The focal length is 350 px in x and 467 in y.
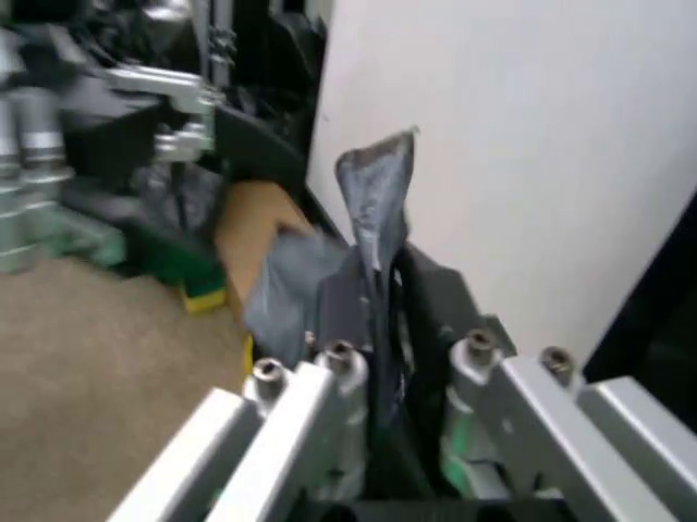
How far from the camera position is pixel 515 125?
0.421 metres

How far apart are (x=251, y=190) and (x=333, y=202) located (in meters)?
0.177

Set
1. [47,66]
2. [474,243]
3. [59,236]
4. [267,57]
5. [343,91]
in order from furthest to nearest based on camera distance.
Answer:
[267,57] → [343,91] → [474,243] → [47,66] → [59,236]

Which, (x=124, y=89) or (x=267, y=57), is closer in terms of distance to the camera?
(x=124, y=89)

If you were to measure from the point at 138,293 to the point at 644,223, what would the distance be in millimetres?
673

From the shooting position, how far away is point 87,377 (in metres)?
0.467

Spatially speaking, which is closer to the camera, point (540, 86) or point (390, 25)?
point (540, 86)

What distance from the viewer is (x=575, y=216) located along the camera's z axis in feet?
1.238

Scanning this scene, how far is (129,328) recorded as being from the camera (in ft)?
1.744

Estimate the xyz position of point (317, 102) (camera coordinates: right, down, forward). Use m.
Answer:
(-0.067, -0.288, 0.832)

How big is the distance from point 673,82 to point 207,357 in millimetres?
596

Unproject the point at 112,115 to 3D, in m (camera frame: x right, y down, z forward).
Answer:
(-0.109, -0.053, 0.164)

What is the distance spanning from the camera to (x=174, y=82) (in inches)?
8.06

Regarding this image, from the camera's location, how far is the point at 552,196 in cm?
39.4

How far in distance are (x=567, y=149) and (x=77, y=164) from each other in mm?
424

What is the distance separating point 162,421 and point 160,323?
13.4cm

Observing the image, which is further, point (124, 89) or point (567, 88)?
point (567, 88)

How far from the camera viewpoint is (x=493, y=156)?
44.8cm

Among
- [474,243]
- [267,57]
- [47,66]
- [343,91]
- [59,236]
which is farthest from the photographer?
[267,57]

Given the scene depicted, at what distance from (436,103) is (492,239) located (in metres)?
0.171

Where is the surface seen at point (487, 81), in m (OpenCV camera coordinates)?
(0.179, -0.175, 0.444)

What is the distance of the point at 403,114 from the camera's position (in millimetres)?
570

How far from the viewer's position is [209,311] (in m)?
0.595
